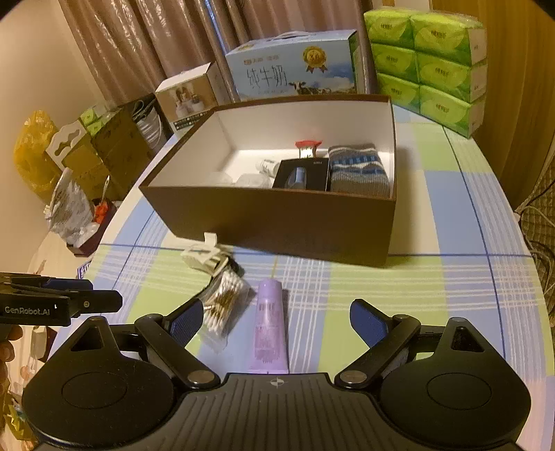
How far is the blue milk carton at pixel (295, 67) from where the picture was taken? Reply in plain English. Around 43.4 cm.
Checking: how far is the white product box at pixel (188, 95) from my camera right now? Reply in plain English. 49.1 cm, roughly.
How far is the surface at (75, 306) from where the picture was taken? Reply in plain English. Close to 13.9 cm.
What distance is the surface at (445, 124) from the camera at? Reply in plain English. About 43.4 cm from the camera.
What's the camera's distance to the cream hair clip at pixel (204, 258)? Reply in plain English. It's 32.5 cm away.
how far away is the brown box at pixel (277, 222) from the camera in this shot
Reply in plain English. The depth is 29.4 cm.
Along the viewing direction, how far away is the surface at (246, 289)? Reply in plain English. 31.3 cm or so.
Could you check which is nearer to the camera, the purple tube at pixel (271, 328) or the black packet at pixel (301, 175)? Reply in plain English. That's the purple tube.
